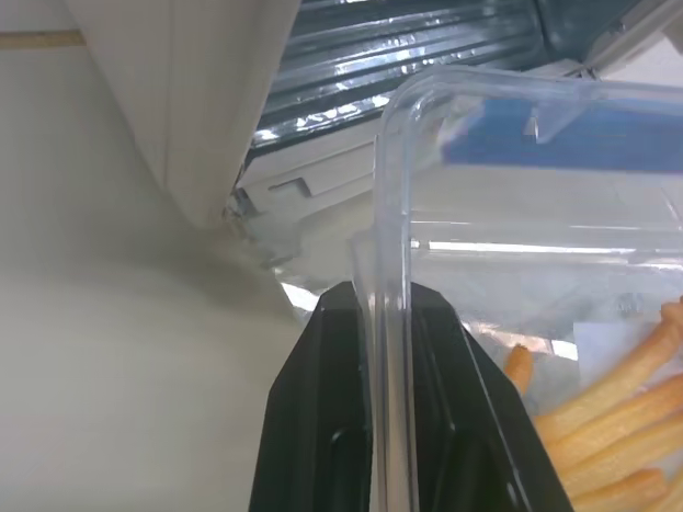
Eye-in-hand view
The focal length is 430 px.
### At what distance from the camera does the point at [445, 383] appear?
about 0.063 m

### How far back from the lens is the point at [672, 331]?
about 0.137 m

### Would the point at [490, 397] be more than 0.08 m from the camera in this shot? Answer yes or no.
no

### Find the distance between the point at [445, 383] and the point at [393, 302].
about 0.021 m

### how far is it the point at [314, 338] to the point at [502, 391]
about 0.031 m

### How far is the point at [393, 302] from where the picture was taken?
about 0.081 m

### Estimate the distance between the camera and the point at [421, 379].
about 0.067 m

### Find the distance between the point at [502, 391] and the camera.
about 0.064 m

